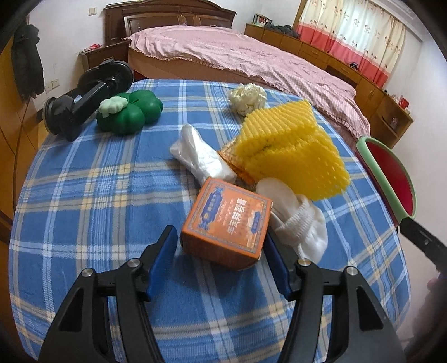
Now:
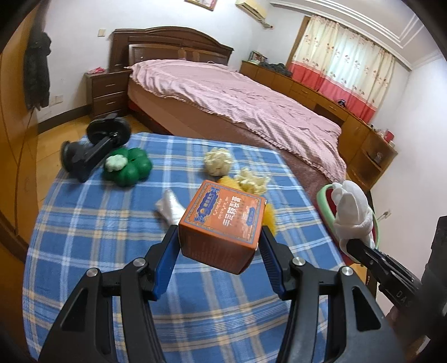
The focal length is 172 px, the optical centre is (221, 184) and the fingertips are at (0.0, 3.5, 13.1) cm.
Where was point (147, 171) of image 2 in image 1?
[156, 112]
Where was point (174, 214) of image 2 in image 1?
[200, 158]
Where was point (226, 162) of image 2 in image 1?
[260, 96]
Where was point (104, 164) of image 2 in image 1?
[97, 112]
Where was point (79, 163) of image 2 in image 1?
[63, 115]
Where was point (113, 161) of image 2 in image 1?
[109, 102]
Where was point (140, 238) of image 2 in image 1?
[148, 201]
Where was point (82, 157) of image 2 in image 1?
[68, 107]
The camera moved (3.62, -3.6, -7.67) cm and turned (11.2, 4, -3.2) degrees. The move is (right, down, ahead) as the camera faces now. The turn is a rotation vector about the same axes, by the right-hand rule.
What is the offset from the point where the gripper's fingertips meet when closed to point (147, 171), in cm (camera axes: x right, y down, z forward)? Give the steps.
Same point in image 1: (156, 112)
Lens distortion: too large to triangulate
Estimated depth ≈ 28.4 cm
Right of the camera ≈ -13.2 cm
Down from the camera ≈ -2.4 cm
From the fingertips = (right, down, depth) - fingertips = (-13.2, -2.4, 28.4) - (0.0, 3.5, 13.1) = (-13.2, -5.9, 15.3) cm
If I closed now, would that point be between the fingertips? no
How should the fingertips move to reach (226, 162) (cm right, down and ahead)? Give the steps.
Same point in image 1: (260, 96)
Lens distortion: too large to triangulate
Estimated depth ≈ 31.9 cm
Right of the camera = (x - centre x) * depth / focal length = (226 - 221) * 31.9 / 172 = 0.9 cm
Down from the camera = (y - centre y) * depth / focal length = (162 - 184) * 31.9 / 172 = -4.1 cm
From the fingertips = (right, down, depth) - fingertips = (0.9, -4.1, 31.9) - (0.0, 3.5, 13.1) = (0.9, -7.6, 18.8) cm
If I closed now, would that point be between the fingertips? no
